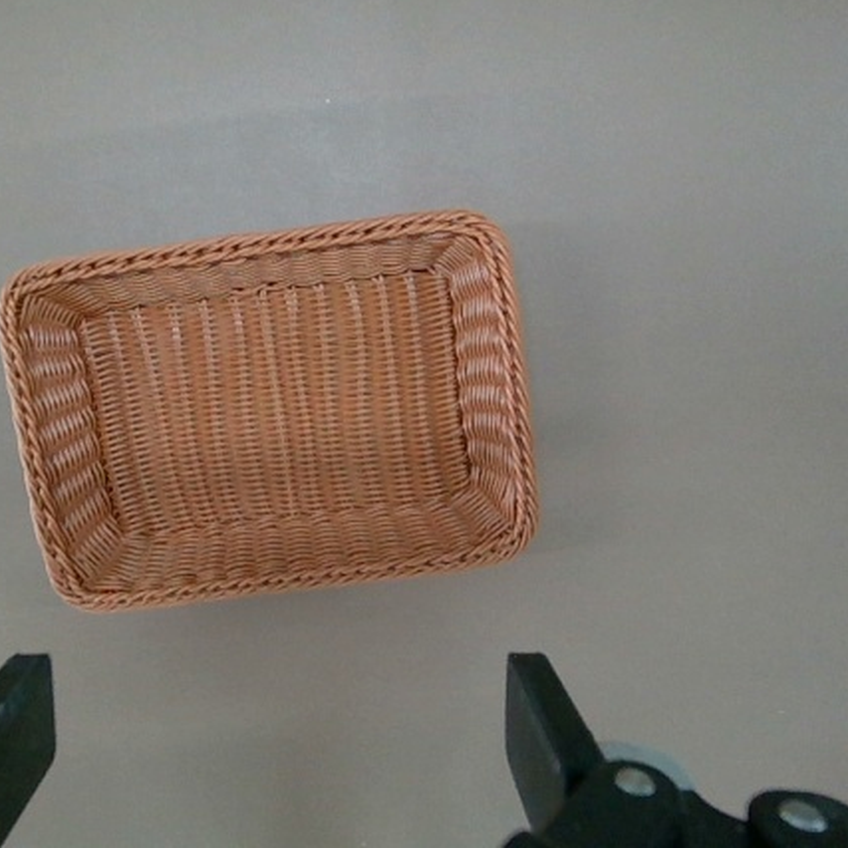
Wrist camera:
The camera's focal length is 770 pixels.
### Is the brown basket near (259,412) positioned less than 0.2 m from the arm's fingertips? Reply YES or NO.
NO

